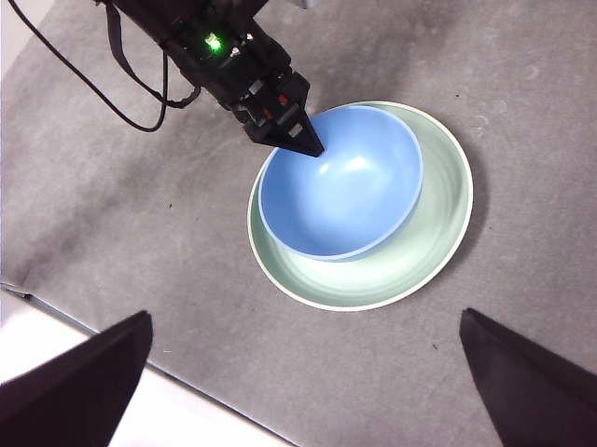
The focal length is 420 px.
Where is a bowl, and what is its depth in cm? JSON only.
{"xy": [340, 182], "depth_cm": 39.2}
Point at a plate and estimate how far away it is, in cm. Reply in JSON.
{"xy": [429, 242], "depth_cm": 34.6}
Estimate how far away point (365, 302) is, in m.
0.34
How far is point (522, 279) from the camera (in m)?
0.32
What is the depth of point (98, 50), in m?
0.64
